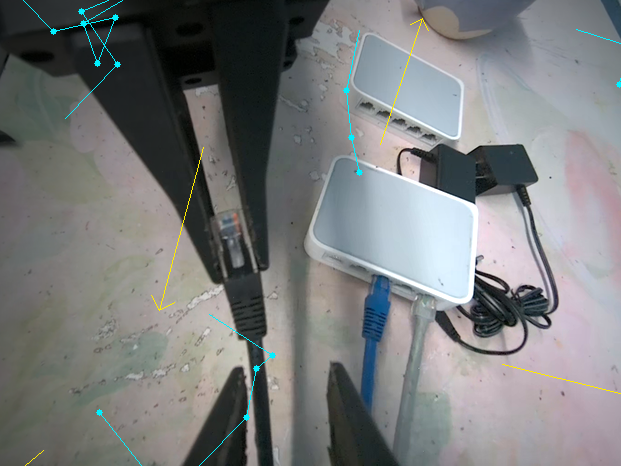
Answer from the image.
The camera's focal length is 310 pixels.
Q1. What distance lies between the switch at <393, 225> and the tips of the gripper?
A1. 135 millimetres

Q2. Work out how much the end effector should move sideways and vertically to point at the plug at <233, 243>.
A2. left by 15 millimetres / up by 29 millimetres

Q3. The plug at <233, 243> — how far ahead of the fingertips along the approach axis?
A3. 26 millimetres

